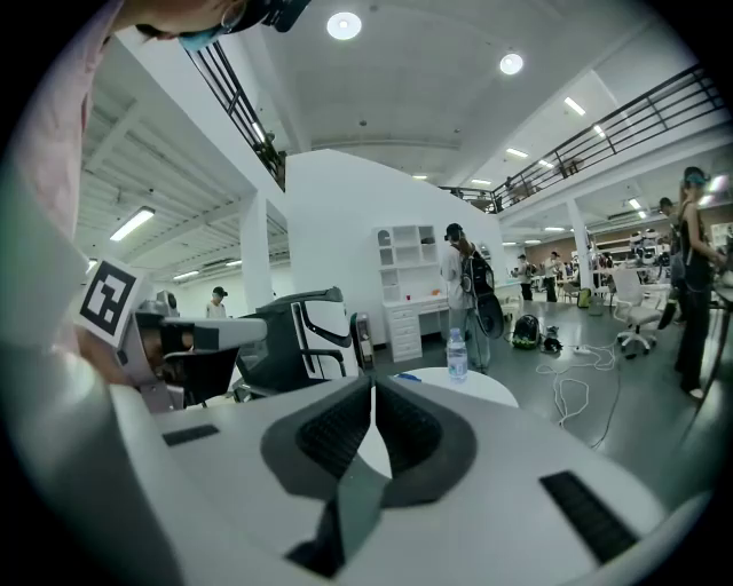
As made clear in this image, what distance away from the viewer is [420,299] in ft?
7.889

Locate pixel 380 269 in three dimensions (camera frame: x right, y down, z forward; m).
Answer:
(0.101, -0.307, 2.444)

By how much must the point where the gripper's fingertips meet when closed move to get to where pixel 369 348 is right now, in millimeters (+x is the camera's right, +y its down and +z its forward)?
(-46, 636, 1890)

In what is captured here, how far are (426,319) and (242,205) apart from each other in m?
3.058

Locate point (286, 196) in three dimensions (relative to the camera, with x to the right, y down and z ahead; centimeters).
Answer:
(-144.8, -158.0, 248.2)

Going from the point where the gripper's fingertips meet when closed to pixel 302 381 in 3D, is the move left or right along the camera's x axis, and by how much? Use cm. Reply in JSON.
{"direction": "left", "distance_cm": 49.6}

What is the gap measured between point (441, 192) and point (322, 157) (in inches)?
87.72

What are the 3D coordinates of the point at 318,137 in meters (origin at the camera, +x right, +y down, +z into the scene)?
(-1.749, -4.889, 4.283)

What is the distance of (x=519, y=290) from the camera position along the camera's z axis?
8.228ft

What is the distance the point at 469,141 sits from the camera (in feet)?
14.086

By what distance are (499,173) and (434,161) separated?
262.3cm

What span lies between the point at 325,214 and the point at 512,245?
5.941 metres

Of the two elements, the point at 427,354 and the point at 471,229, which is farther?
the point at 471,229

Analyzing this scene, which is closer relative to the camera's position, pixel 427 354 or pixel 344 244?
pixel 427 354

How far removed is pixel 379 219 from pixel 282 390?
8.374 ft

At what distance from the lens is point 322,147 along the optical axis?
4.603 m

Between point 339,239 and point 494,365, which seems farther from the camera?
point 339,239

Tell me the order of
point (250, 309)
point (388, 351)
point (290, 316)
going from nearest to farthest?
point (290, 316) < point (250, 309) < point (388, 351)

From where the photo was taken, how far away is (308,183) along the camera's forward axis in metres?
2.519

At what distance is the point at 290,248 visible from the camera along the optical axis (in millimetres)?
2494

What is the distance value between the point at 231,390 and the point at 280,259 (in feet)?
13.438

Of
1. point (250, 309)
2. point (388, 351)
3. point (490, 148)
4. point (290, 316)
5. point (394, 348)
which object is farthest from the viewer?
point (490, 148)

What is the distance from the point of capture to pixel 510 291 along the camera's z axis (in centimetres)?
249.0

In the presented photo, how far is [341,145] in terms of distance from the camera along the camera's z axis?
187.40 inches

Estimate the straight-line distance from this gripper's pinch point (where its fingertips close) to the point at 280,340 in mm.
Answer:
1199

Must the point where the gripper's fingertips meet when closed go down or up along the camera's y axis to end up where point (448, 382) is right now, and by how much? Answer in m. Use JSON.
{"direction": "down", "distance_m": 0.279}

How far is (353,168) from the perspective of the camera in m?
2.593
